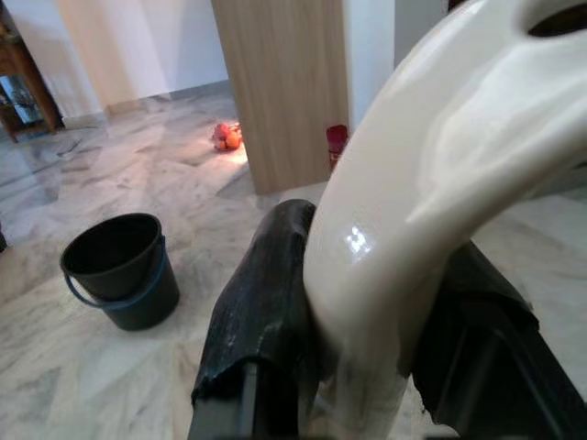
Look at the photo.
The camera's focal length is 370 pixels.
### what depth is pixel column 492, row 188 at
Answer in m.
0.064 m.

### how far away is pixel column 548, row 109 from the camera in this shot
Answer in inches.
2.4 in.

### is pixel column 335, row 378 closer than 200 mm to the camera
Yes.

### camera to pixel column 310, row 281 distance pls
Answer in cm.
6.3 cm.

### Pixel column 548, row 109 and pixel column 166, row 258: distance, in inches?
43.3 in.

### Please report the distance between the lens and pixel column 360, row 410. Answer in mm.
76 mm.

